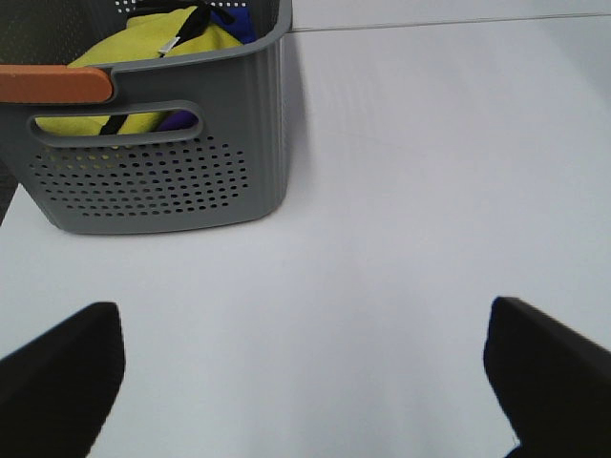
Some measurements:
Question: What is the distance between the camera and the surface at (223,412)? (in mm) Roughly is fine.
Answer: 317

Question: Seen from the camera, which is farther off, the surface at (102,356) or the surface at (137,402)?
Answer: surface at (137,402)

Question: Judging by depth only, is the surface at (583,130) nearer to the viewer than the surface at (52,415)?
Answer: no

